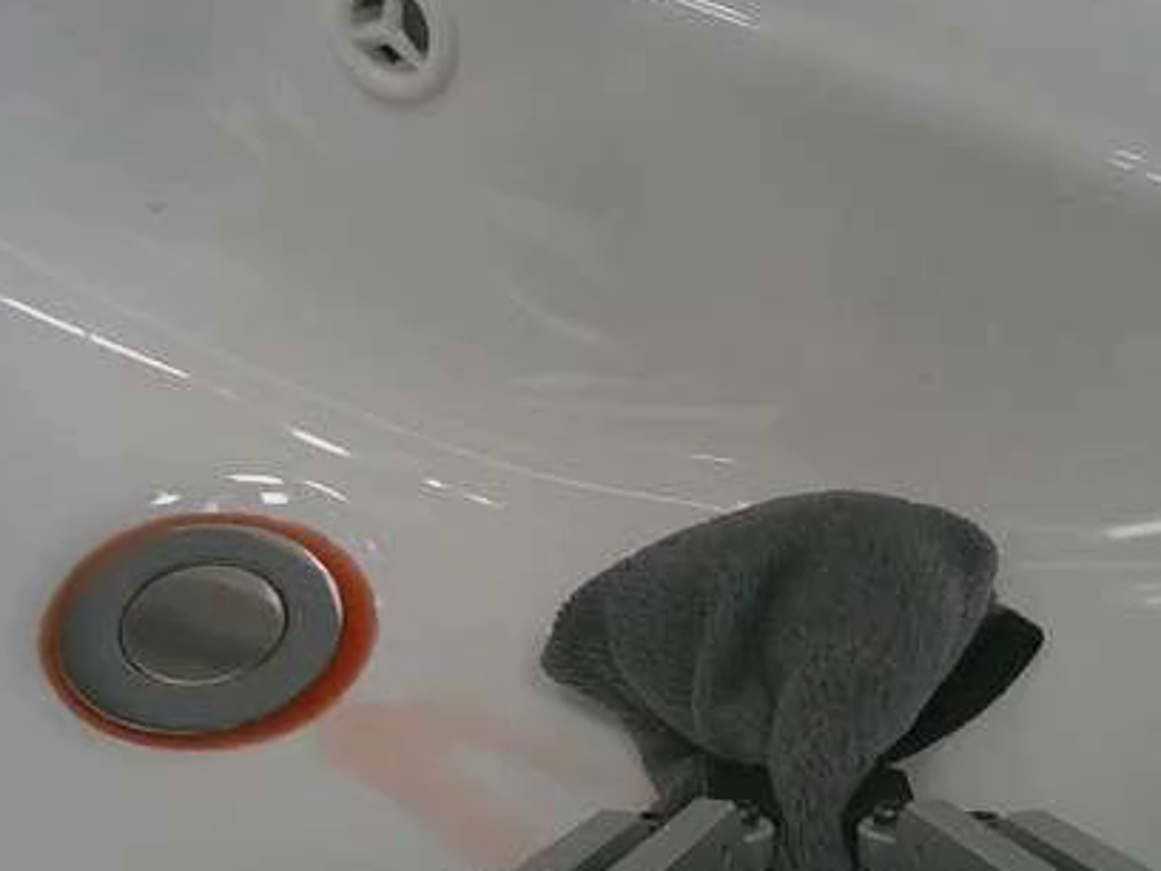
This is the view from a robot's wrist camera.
[request] The drain — how wide is it in reality in centimetres?
[reply] 7.1 centimeters
[request] Depth estimate for the drain, please. Measure in centimetres.
[reply] 25.1 centimeters
